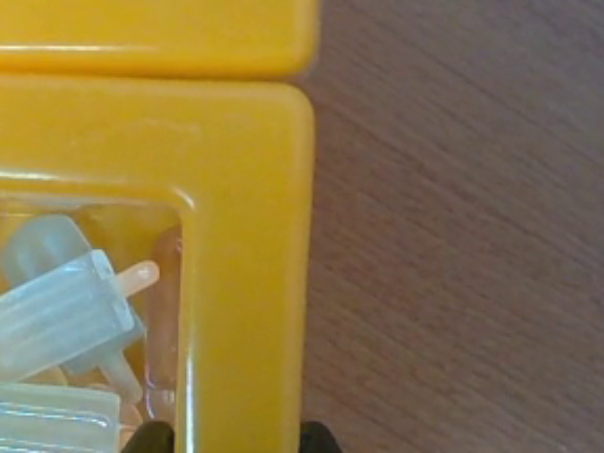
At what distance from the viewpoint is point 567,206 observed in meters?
0.15

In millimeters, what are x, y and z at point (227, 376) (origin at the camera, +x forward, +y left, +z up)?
(74, 7, -13)

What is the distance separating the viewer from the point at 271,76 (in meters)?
0.07

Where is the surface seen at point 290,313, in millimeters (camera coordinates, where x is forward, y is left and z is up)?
(75, 1, -8)

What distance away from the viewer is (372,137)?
14.6cm

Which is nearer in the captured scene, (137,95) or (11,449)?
(137,95)

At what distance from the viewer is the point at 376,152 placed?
0.478 feet

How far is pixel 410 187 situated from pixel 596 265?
0.03 metres

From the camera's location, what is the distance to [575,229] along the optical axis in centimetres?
14.6

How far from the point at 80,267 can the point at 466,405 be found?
6.9 cm

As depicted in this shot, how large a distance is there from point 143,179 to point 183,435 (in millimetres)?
23

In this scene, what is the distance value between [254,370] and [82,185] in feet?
0.07

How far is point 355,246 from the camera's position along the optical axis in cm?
14.5

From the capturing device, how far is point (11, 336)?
0.433 ft

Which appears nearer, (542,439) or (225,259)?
(225,259)

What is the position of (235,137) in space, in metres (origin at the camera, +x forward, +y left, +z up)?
(0.072, 0.006, 0.008)

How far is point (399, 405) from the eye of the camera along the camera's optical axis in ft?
0.48

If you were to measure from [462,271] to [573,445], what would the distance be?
3.5 centimetres

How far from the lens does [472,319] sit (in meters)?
0.14

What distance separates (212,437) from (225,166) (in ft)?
0.08

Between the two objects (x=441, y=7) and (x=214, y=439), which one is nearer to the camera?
(x=214, y=439)
